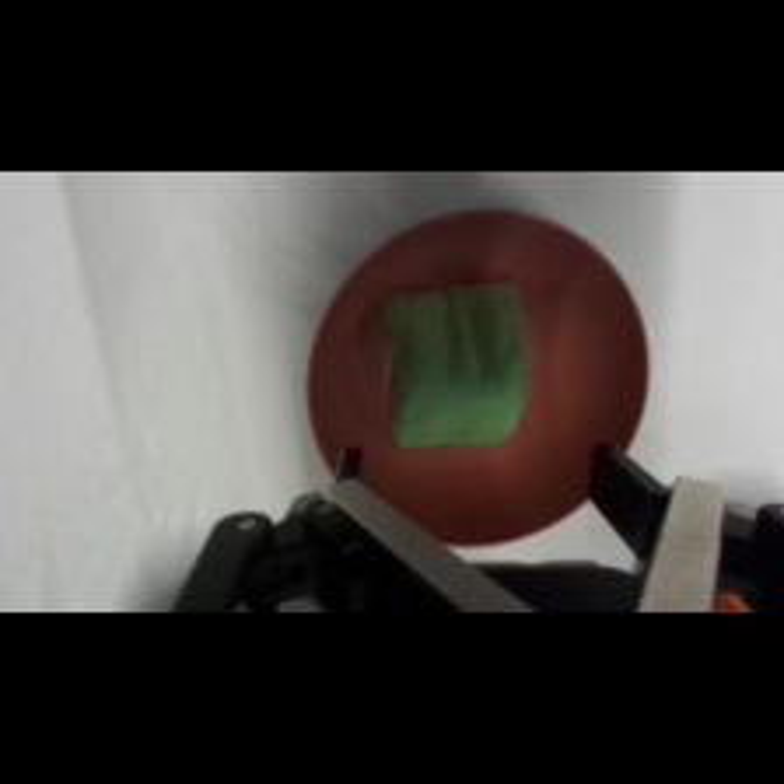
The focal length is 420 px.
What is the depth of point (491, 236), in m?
0.21
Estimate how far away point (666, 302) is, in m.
0.27
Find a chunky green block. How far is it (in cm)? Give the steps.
Location: (460, 351)
Edge pixels: (452, 290), (462, 444)
Size in pixels = √((462 − 452)² + (444 − 290)²) = 154 px
Real size ≈ 9.5 cm
Distance from the camera = focal length × real size / size in pixels = 420 × 9.5 / 154 = 25.9 cm
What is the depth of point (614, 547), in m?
0.30
